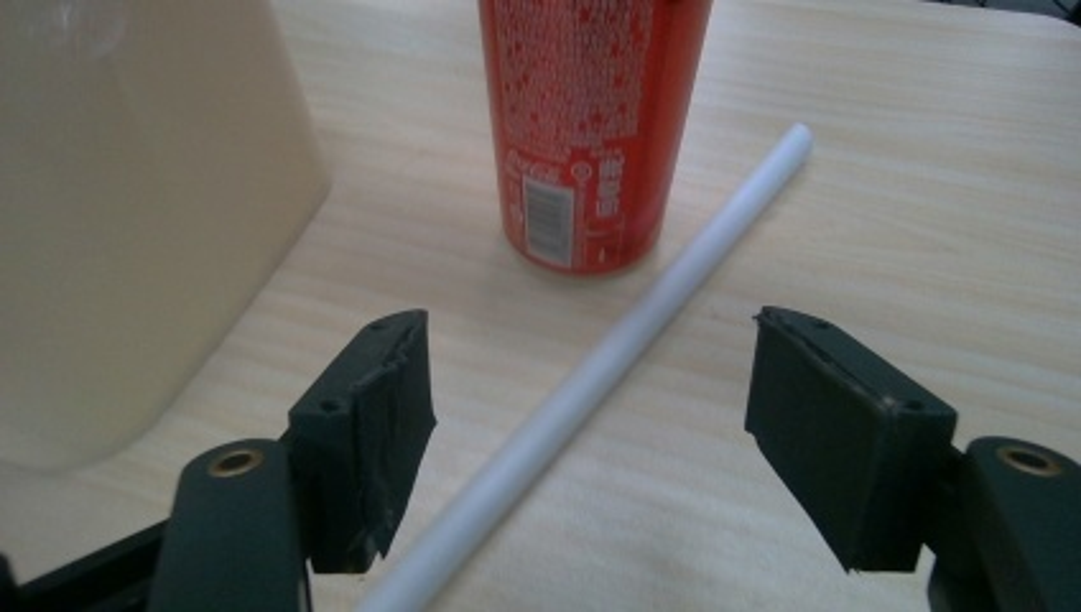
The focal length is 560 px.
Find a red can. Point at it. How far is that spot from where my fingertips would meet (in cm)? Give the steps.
Where the fingertips would meet: pixel (583, 338), depth ≈ 11.2 cm
Red can: pixel (592, 121), depth ≈ 13.2 cm
Forward = object depth - fingertip depth = 13.2 - 11.2 = 2.0 cm
Right of the fingertips ≈ 0.4 cm
Down from the fingertips ≈ -5.1 cm
Straight-line distance = √(forward² + right² + down²) = √(2.0² + 0.4² + (-5.1)²) = 5.5 cm
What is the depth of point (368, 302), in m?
0.184
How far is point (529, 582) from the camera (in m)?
0.136
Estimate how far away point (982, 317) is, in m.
0.177
